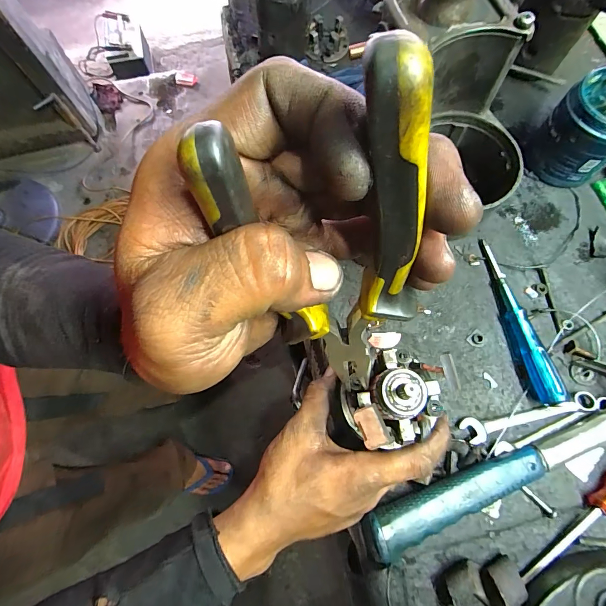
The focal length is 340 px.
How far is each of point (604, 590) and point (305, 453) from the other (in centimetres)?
28.6

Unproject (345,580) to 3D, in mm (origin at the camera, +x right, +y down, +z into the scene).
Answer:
(125, 814, 1048)

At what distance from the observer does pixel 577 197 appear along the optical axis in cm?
44.2

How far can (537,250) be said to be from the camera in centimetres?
42.7

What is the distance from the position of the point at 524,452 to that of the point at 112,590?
1.171 feet

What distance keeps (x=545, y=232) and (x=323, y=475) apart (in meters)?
0.407

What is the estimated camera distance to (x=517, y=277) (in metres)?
0.417

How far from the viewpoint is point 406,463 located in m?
0.244

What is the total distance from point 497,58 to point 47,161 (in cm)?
178.5

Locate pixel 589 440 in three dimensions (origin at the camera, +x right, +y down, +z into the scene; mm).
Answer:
(282, 134, 342)

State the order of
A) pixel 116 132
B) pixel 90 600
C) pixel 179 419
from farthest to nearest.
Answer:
pixel 116 132, pixel 179 419, pixel 90 600

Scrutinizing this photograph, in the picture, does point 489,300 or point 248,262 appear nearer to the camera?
point 248,262

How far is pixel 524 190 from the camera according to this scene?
44.6cm

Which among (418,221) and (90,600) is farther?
(90,600)

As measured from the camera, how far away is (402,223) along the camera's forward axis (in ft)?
0.330

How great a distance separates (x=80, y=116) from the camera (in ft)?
4.510

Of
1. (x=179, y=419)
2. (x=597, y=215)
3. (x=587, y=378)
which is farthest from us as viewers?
(x=179, y=419)

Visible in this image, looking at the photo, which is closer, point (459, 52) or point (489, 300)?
point (459, 52)

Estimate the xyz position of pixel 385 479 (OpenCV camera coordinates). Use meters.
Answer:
(0.057, 0.121, 0.244)

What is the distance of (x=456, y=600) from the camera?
30.6 cm

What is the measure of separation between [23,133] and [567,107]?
1771mm

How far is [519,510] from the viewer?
0.345m

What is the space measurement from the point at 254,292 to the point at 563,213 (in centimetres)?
50.2
